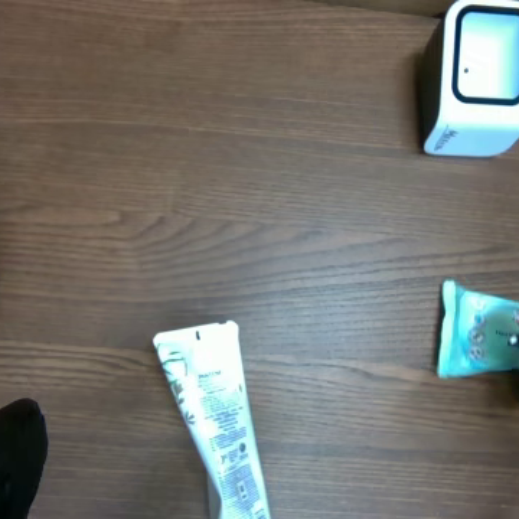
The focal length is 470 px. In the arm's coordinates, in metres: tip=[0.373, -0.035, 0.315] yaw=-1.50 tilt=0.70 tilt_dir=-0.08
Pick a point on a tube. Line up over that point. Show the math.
Tube: at (196, 351)
Going straight down, the gripper lands at: (236, 386)
Error right in the picture ≈ -0.033 m
Error up in the picture ≈ 0.028 m
Picture right, in the arm's axes = (cos(yaw), sin(yaw)) = (cos(-1.50), sin(-1.50)) = (0.071, -0.997)
Picture up, in the arm's axes = (-sin(yaw), cos(yaw)) = (0.997, 0.071)
Move = error right × picture right + error up × picture up = -0.033 × (0.071, -0.997) + 0.028 × (0.997, 0.071) = (0.026, 0.035) m
Goal = tip + move = (0.373, -0.035) + (0.026, 0.035) = (0.399, 0.000) m
Length of the move = √(0.026² + 0.035²) = 0.044 m
Lined up before moving (within 0.02 m)? 0.044 ≥ 0.02, so no
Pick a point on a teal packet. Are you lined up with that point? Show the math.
Teal packet: at (488, 317)
Going straight down, the gripper lands at: (236, 386)
Error right in the picture ≈ 0.227 m
Error up in the picture ≈ 0.061 m
Picture right, in the arm's axes = (cos(yaw), sin(yaw)) = (cos(-1.50), sin(-1.50)) = (0.071, -0.997)
Picture up, in the arm's axes = (-sin(yaw), cos(yaw)) = (0.997, 0.071)
Move = error right × picture right + error up × picture up = 0.227 × (0.071, -0.997) + 0.061 × (0.997, 0.071) = (0.077, -0.222) m
Goal = tip + move = (0.373, -0.035) + (0.077, -0.222) = (0.450, -0.257) m
Length of the move = √(0.077² + (-0.222)²) = 0.235 m
Lined up (within 0.02 m)? 0.235 ≥ 0.02, so no
